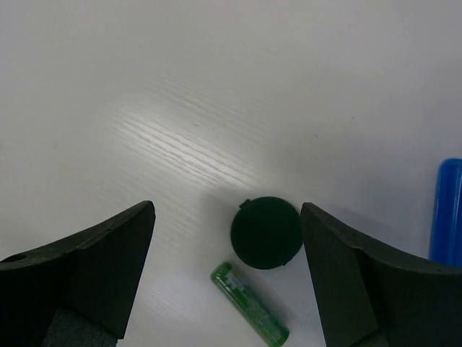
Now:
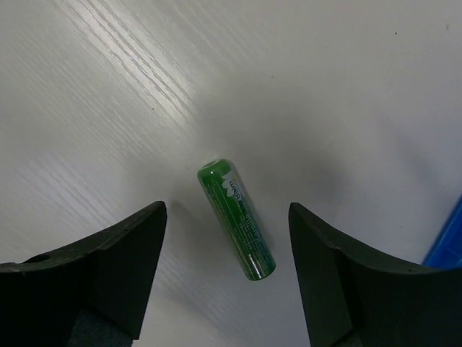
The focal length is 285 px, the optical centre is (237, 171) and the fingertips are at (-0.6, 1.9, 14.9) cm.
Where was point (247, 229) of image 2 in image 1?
[255, 310]
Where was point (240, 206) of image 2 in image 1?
[244, 294]
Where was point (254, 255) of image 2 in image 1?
[266, 329]
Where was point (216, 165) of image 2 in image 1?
[221, 268]
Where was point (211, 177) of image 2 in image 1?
[218, 277]
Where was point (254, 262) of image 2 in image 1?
[268, 334]
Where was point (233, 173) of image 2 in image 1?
[234, 270]
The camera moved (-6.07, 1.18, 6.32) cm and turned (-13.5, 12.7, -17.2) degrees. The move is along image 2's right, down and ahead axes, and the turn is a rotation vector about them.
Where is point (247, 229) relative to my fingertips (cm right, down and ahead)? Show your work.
Same point in image 1: (255, 310)
Lens distortion: small
Corrected for the turn = (255, 310) rotated by (13.5, -12.7, 17.2) degrees = (163, 227)
Shift in x = 163 - 247 = -84 px
Pixels from centre = 163 - 237 = -74 px
Depth = (focal length * move right - pixels from centre * move ahead) / shift = (285 * (-6.07) - (-74) * 6.32) / (-84) = (-1729.95 - (-467.68)) / (-84) = -1262.27 / (-84) = 15.0 cm
Right of the camera = (x - centre x) * depth / focal length = (247 - 237) * 15.0 / 285 = 0.5 cm
Down from the camera = (y - centre y) * depth / focal length = (229 - 171) * 15.0 / 285 = 3.1 cm
Offset = (right, down, depth) - fingertips = (0.5, 3.1, 15.0) - (-0.6, 1.9, 14.9) = (1.1, 1.2, 0.1) cm
Is that point where the fingertips would close? yes
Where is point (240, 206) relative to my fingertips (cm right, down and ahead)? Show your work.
Same point in image 1: (244, 294)
Lens distortion: small
Corrected for the turn = (244, 294) rotated by (13.5, -12.7, 17.2) degrees = (157, 211)
Shift in x = 157 - 240 = -83 px
Pixels from centre = 157 - 237 = -80 px
Depth = (focal length * move right - pixels from centre * move ahead) / shift = (285 * (-6.07) - (-80) * 6.32) / (-83) = (-1729.95 - (-505.6)) / (-83) = -1224.35 / (-83) = 14.8 cm
Right of the camera = (x - centre x) * depth / focal length = (240 - 237) * 14.8 / 285 = 0.2 cm
Down from the camera = (y - centre y) * depth / focal length = (206 - 171) * 14.8 / 285 = 1.8 cm
Offset = (right, down, depth) - fingertips = (0.2, 1.8, 14.8) - (-0.6, 1.9, 14.9) = (0.8, -0.1, -0.1) cm
Is that point where the fingertips would close? yes
